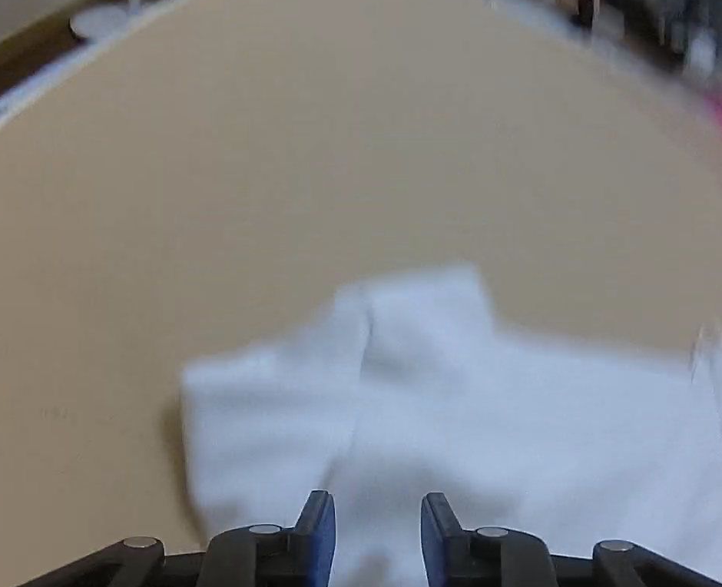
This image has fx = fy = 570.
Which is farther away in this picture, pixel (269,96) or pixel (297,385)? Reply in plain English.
Pixel (269,96), I'd say.
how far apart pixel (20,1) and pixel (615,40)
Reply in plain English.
~186.3 cm
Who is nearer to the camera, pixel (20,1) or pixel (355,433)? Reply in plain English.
Looks like pixel (355,433).
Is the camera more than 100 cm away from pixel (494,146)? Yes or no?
no
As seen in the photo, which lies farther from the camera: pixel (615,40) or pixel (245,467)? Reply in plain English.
Pixel (615,40) is farther.
